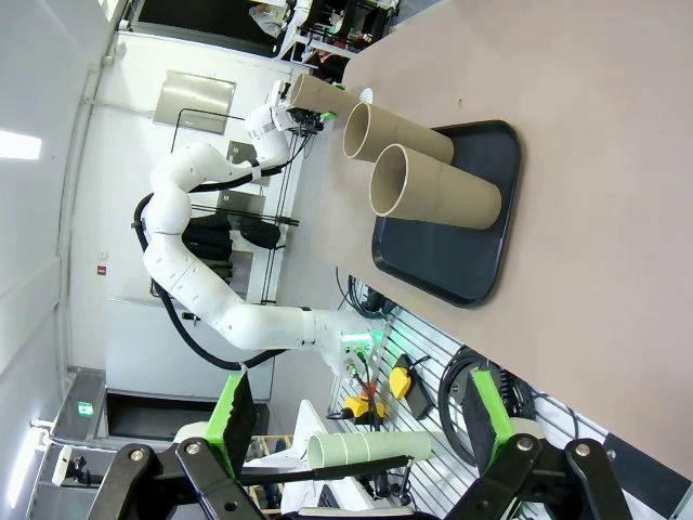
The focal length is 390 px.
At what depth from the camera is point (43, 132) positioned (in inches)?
96.34

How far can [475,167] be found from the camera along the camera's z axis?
53.8 centimetres

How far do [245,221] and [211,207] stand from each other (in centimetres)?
43.5

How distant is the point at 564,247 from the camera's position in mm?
391

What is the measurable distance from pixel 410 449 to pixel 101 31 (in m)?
4.434

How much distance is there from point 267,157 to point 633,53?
3.153 feet

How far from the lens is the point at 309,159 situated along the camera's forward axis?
4.105m

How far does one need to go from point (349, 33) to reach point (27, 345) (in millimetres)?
3940

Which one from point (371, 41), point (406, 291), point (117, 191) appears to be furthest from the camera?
point (117, 191)

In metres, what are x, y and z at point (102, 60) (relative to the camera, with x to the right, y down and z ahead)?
(-2.665, -2.282, 3.217)

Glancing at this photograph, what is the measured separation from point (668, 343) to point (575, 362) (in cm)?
11.1

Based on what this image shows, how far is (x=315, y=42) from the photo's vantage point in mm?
2721

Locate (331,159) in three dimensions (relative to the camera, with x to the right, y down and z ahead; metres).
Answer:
(-0.045, -0.312, 1.077)

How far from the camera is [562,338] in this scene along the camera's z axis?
0.379 m

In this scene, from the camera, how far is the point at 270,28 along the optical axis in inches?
137.53

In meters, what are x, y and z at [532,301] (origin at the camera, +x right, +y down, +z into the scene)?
(0.218, 0.037, 0.427)

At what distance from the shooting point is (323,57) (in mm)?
3169

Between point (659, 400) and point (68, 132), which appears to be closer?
point (659, 400)

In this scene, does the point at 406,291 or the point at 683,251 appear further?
the point at 406,291

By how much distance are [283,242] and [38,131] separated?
2.908 meters

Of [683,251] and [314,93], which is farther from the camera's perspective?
[314,93]

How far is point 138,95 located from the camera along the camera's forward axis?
3.538 m

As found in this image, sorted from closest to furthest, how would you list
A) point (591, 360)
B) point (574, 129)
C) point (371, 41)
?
point (591, 360) < point (574, 129) < point (371, 41)
